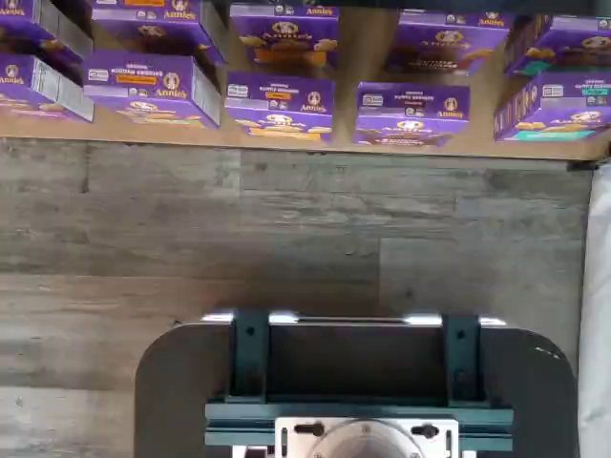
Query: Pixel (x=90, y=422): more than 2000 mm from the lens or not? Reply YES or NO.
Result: NO.
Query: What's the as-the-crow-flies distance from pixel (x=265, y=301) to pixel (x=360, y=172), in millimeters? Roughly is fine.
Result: 279 mm.
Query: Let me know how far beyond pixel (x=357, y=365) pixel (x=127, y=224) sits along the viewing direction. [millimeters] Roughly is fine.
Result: 337 mm.
